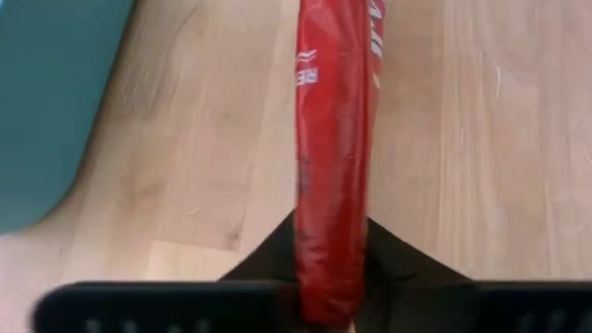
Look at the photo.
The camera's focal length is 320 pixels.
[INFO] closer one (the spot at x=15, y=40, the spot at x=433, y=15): the spot at x=15, y=40
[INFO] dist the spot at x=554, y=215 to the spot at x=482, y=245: 0.036 metres
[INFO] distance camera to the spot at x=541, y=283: 0.036 metres
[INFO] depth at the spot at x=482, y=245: 0.145 metres
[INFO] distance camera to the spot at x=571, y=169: 0.148 metres
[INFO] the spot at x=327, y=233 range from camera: 0.066 metres
